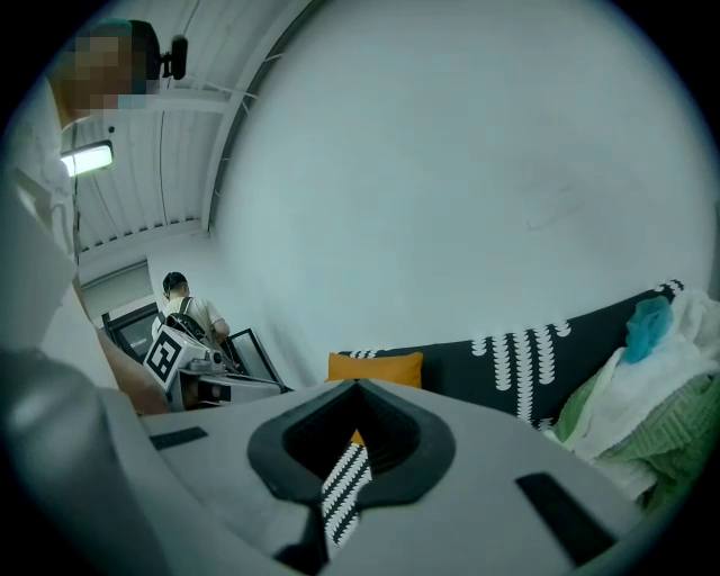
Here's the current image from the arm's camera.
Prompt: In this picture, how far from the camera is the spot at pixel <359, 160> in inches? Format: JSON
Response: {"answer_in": 21}

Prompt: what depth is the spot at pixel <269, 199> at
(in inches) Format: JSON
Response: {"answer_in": 35}

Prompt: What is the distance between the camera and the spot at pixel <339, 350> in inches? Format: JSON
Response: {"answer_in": 35}

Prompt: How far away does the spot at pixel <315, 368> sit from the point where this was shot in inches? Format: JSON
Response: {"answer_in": 43}

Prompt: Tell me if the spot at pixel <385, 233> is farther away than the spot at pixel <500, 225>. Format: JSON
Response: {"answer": true}

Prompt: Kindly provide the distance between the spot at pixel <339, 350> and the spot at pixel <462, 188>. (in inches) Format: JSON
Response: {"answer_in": 34}

